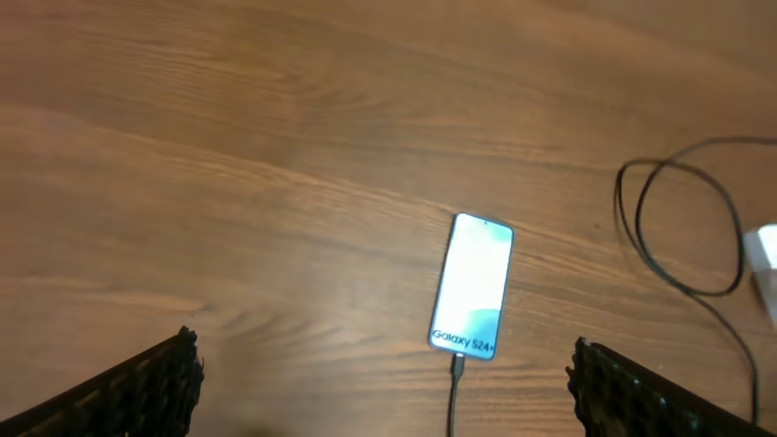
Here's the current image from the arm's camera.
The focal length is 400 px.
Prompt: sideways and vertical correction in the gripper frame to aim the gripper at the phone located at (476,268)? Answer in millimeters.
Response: right: 100 and down: 180

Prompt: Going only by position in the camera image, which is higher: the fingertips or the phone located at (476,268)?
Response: the phone located at (476,268)

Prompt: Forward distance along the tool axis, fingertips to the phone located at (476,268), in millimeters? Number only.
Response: 314

